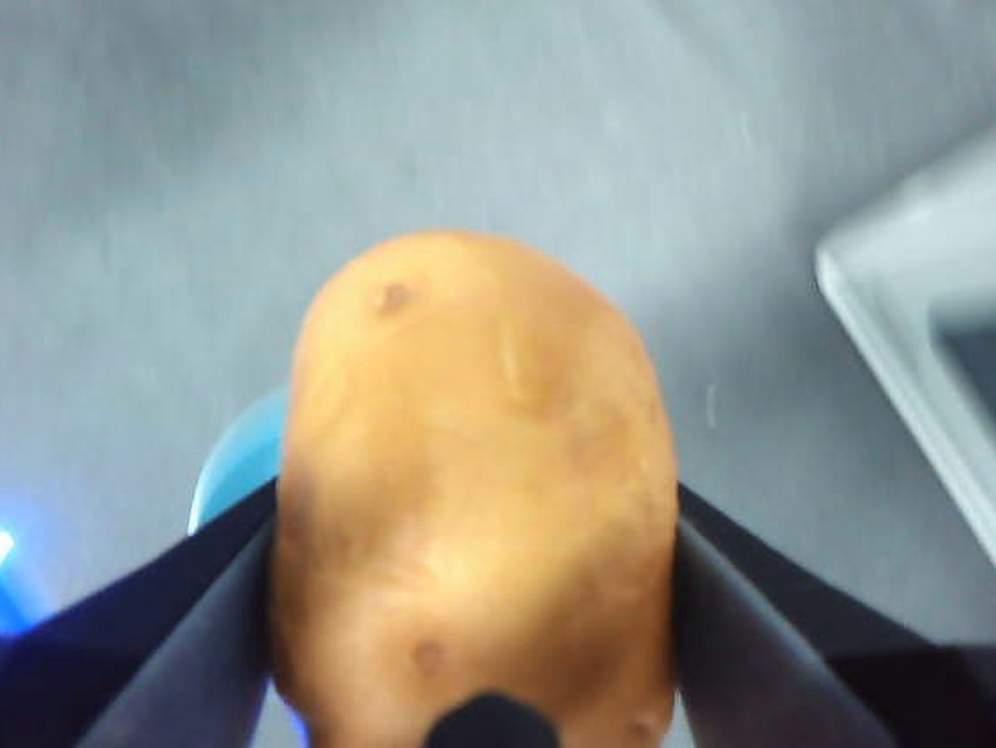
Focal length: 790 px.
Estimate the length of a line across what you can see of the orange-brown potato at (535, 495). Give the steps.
Physical span ≈ 5.2 cm
Opposite edges: (277, 495), (676, 495)
Apparent span = 676 - 277 = 399 px
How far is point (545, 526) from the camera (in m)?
0.09
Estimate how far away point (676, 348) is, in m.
0.40
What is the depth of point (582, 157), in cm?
39.7
